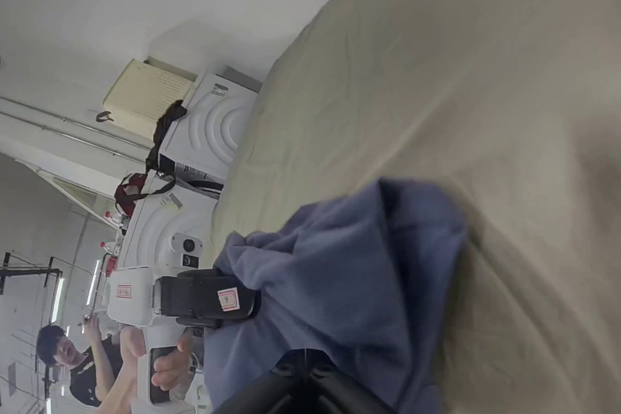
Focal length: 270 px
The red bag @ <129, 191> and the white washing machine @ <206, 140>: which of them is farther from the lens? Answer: white washing machine
